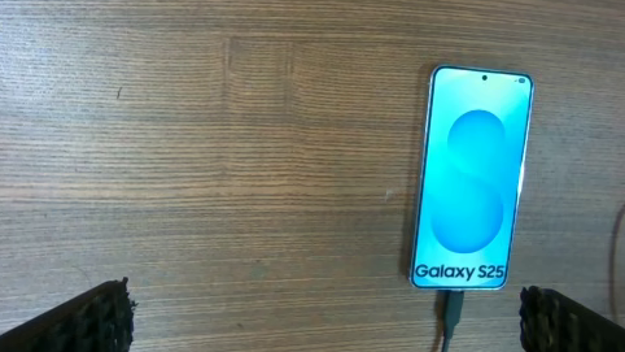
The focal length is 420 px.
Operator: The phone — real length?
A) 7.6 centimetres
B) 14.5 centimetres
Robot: B)
